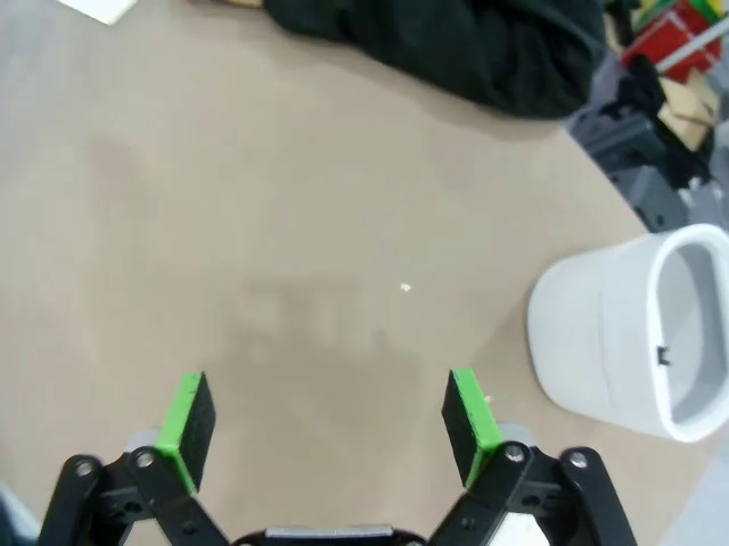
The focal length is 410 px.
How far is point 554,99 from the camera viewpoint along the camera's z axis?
0.303 m

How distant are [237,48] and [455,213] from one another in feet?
0.742

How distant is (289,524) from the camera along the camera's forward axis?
0.903 feet

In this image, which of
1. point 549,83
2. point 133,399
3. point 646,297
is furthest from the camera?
point 549,83

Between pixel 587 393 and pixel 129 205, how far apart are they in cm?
36.0

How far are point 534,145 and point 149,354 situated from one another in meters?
0.358

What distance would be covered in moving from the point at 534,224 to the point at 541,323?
0.282ft

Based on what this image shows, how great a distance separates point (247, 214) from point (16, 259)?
0.208 m

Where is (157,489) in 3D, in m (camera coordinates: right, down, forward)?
(-0.047, 0.047, 0.078)

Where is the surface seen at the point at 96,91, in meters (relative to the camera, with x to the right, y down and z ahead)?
(-0.228, -0.163, 0.273)

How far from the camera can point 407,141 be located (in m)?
0.312

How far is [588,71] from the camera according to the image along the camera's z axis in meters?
0.270

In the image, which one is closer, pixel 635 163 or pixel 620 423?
pixel 620 423

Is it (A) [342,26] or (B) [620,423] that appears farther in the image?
(A) [342,26]

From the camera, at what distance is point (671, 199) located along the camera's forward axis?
95.2cm

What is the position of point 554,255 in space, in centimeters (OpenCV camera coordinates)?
(16.0, -2.4, 32.6)

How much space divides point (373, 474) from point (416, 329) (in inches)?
4.53

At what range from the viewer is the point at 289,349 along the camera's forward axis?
0.940ft

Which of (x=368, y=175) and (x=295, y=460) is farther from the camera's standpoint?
(x=368, y=175)

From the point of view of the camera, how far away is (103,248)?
26.9 cm

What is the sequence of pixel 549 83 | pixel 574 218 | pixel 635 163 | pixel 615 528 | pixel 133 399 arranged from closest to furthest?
pixel 615 528, pixel 133 399, pixel 549 83, pixel 574 218, pixel 635 163

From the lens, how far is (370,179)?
0.305 meters

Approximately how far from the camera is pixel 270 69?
0.299 metres
